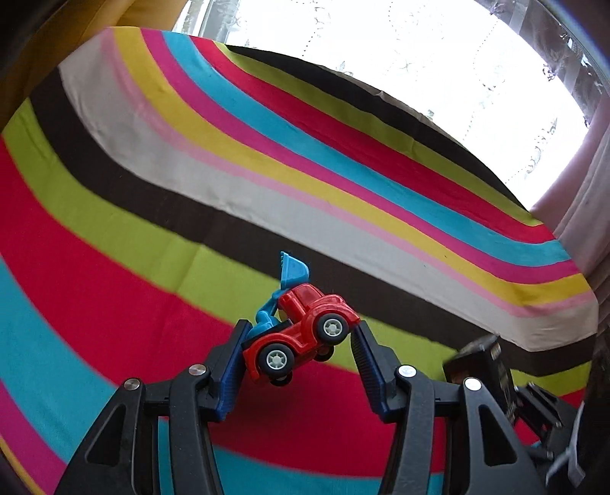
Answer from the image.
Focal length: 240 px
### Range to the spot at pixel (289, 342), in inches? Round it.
~3 in.

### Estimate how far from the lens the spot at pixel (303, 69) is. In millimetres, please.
~272 mm.

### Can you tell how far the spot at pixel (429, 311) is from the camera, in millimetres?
~193 mm.

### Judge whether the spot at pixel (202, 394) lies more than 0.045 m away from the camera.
Yes.

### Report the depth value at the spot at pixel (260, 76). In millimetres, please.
~257 mm.

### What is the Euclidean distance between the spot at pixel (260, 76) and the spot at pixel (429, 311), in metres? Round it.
~0.36 m.

